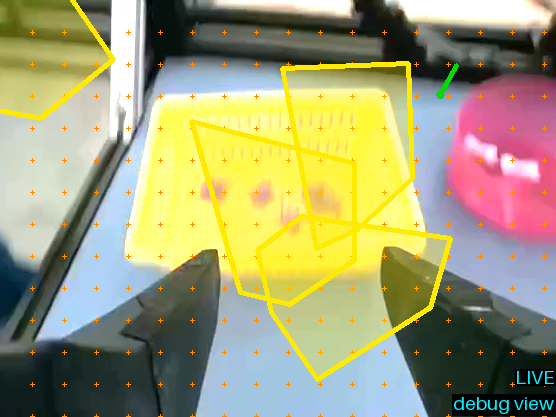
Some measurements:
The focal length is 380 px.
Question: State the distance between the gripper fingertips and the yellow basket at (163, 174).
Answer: 15.7 centimetres.

